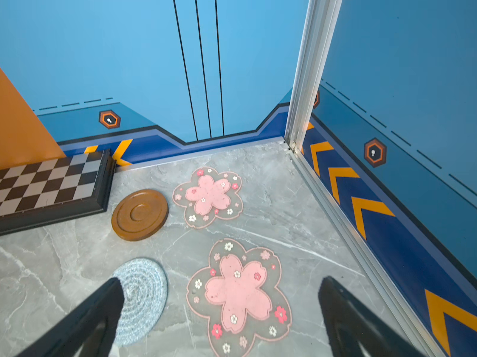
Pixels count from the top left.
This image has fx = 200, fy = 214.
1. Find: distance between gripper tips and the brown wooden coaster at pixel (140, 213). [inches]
13.7 inches
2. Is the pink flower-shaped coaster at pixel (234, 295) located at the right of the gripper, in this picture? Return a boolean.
true
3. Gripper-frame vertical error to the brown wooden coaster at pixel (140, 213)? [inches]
down 6.4 inches
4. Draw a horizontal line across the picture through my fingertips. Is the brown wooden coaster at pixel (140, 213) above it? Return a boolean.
true
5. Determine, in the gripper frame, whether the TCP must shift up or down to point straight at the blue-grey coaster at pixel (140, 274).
down
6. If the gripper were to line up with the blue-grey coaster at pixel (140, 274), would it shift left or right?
left
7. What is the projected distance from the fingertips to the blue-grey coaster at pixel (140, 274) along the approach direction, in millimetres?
163 millimetres
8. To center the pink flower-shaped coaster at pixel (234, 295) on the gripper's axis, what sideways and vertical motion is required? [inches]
right 0.9 inches, down 8.0 inches
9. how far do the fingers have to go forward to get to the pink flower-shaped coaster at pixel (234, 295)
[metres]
0.130 metres
